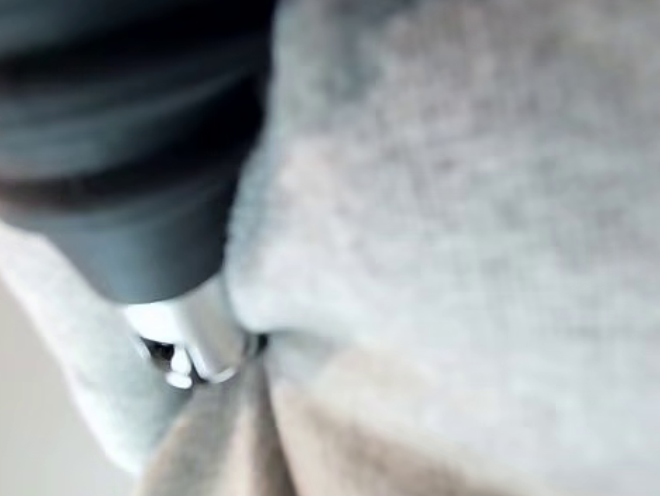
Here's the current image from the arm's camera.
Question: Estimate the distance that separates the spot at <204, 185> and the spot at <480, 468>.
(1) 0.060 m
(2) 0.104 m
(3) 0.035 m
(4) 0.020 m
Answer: (1) 0.060 m

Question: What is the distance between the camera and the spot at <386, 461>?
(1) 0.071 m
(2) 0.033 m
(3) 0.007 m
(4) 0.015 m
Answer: (1) 0.071 m

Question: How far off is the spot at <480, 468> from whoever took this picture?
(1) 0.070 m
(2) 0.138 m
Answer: (1) 0.070 m

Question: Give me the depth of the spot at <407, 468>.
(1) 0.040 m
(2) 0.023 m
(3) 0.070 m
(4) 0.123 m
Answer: (3) 0.070 m

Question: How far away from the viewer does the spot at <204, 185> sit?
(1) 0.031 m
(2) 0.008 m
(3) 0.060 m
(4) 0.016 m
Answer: (3) 0.060 m

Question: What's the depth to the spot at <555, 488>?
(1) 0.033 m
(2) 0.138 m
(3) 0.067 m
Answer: (3) 0.067 m

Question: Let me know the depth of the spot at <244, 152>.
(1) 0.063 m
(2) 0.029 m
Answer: (1) 0.063 m

